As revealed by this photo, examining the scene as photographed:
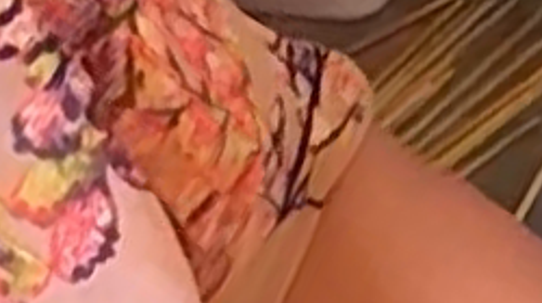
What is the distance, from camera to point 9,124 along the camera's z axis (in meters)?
0.212

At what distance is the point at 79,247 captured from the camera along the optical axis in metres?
0.215

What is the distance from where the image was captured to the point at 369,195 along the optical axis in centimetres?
37.1

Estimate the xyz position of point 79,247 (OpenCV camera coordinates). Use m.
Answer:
(-0.030, 0.015, 0.215)

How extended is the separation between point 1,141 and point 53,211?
0.014 metres

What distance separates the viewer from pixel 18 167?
0.213 m

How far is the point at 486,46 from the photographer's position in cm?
122.8

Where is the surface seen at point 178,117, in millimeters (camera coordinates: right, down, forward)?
(-17, -6, 245)

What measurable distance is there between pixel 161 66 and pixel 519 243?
0.165 meters

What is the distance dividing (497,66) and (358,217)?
2.867ft

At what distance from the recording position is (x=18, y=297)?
0.210 meters

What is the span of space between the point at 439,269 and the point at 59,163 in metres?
0.168

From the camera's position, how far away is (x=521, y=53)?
47.61 inches

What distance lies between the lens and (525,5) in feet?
3.983

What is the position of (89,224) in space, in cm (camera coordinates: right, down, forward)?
(-2.9, 1.2, 21.6)

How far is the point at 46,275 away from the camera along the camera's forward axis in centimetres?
21.3
